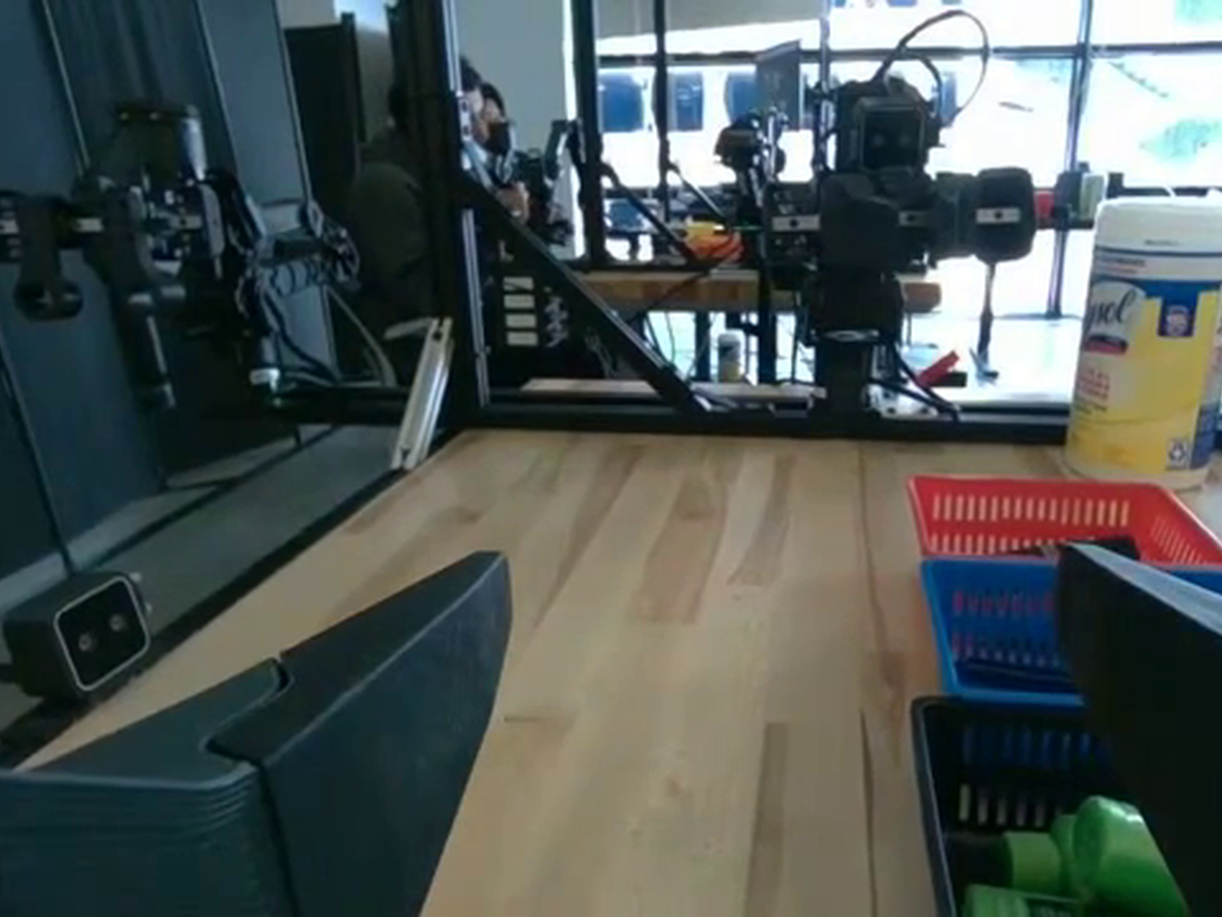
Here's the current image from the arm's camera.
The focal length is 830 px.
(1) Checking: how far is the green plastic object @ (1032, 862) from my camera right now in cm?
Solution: 28
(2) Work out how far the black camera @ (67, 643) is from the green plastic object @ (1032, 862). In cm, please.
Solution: 42
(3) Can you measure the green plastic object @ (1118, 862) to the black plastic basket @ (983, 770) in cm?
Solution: 6
